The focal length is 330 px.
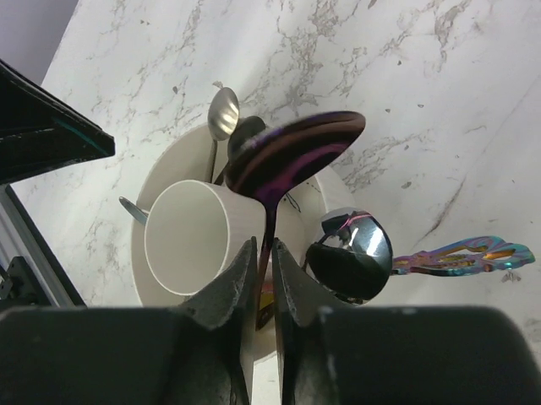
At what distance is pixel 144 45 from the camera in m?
0.408

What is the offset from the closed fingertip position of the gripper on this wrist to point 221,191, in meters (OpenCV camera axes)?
(-0.023, -0.027, 0.025)

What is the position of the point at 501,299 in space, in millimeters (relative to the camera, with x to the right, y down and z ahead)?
(144, 60, 202)

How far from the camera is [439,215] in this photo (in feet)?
0.738

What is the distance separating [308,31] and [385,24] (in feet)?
0.223

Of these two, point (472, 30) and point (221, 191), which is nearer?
point (221, 191)

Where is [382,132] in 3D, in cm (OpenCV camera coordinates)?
(8.6, -5.4, 25.1)

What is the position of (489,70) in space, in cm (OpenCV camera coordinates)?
(14.9, -9.0, 22.0)

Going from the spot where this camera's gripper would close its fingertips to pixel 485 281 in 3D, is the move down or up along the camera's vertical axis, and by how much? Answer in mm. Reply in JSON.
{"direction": "down", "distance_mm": 29}

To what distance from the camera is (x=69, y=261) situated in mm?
432

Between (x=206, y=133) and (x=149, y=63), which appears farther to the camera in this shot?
(x=149, y=63)

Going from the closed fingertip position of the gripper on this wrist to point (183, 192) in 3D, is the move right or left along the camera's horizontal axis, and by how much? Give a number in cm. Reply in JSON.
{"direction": "left", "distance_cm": 4.6}

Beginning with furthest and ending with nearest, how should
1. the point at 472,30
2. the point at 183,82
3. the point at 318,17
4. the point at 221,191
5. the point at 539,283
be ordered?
1. the point at 183,82
2. the point at 318,17
3. the point at 472,30
4. the point at 539,283
5. the point at 221,191

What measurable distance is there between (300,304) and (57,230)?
481mm

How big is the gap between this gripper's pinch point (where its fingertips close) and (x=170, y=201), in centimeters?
7.1

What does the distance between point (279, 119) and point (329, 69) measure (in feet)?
0.195

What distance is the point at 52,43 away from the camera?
1.820 feet

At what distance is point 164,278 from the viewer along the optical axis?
183 millimetres

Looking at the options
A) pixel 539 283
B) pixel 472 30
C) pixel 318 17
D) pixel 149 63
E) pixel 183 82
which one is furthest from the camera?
pixel 149 63

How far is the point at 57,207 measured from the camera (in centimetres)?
46.2

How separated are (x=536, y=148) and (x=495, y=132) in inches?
0.94

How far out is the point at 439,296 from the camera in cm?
21.9

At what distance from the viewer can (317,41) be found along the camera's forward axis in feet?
0.945

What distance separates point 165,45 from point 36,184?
30.0 centimetres

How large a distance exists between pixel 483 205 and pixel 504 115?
0.061m

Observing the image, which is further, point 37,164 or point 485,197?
point 485,197

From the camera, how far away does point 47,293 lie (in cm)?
44.7
